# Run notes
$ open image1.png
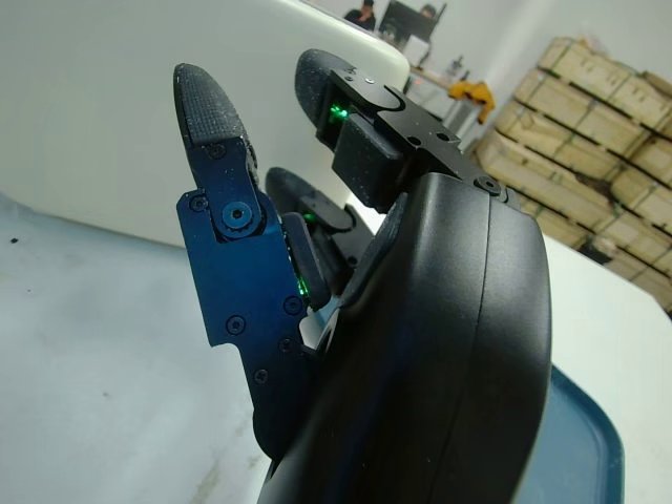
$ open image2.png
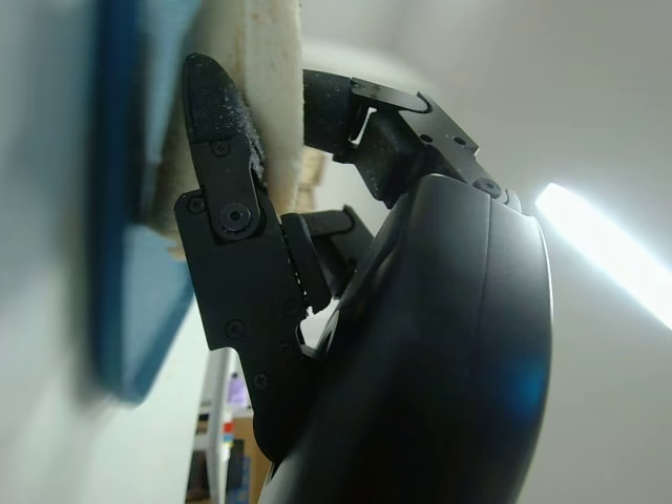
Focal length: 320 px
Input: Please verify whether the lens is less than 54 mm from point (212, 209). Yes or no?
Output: No.
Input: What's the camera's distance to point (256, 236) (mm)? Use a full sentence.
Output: The distance from the camera to point (256, 236) comes out to 74 mm.
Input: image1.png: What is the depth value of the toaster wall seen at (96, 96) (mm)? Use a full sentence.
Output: Measured from the camera, the toaster wall seen at (96, 96) is 160 mm away.
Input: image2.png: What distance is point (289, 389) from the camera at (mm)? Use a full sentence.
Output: Point (289, 389) is at a depth of 69 mm.
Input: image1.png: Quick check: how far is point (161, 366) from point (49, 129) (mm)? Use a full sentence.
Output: The direct distance between point (161, 366) and point (49, 129) works out to 140 mm.
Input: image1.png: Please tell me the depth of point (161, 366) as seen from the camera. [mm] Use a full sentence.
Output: Looking through the camera, point (161, 366) is about 166 mm away.
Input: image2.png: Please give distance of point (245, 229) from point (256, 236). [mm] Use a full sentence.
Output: Taking depth into account, point (245, 229) and point (256, 236) are 3 mm apart.
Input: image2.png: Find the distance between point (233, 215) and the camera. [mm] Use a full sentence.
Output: Relative to the camera, point (233, 215) sits at a depth of 75 mm.
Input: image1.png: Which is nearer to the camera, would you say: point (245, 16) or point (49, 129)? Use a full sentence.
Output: Checking point (245, 16) against point (49, 129), the one with less depth is point (245, 16).
